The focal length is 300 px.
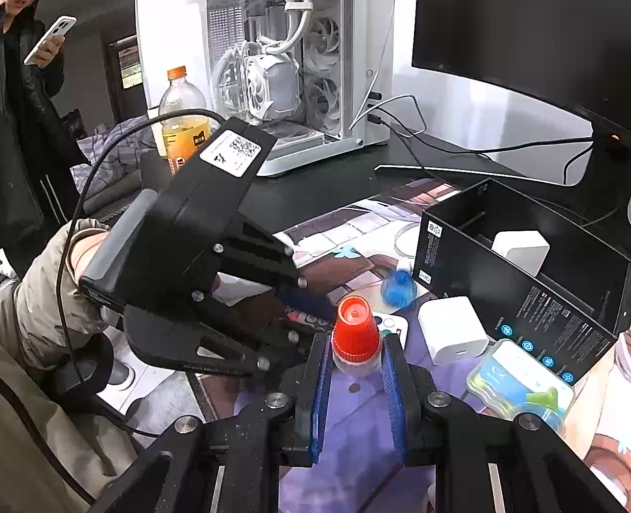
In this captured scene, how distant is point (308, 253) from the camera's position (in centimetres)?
30.6

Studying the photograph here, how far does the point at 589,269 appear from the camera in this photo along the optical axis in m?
0.193

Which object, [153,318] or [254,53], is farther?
[254,53]

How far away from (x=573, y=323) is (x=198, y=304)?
228 mm

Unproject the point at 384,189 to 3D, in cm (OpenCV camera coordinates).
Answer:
(9.5, -9.4, 40.3)

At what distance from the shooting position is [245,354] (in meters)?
0.151

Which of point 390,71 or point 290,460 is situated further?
point 390,71

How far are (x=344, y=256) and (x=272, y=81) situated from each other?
0.321 metres

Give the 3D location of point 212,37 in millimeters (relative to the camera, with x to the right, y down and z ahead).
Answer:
(-280, -547, 576)

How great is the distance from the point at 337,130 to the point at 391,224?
0.859 feet

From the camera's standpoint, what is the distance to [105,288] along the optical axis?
11.6cm

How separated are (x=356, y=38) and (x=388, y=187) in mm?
258

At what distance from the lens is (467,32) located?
268 millimetres

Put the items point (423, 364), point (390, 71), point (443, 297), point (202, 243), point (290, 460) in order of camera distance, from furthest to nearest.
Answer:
point (390, 71)
point (443, 297)
point (423, 364)
point (202, 243)
point (290, 460)

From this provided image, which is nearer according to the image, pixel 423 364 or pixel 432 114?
pixel 423 364

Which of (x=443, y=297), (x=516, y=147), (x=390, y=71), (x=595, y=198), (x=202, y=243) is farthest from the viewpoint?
(x=390, y=71)

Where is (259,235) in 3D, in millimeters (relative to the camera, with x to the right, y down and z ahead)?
(-40, -15, 213)

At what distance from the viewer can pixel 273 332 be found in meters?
0.174

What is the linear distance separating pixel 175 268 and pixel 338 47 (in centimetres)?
46.7

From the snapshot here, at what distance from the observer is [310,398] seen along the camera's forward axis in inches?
3.11

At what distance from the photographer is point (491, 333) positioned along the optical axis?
20.3 centimetres

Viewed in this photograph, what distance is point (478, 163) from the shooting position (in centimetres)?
47.6

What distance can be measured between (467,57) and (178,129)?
1.364 ft
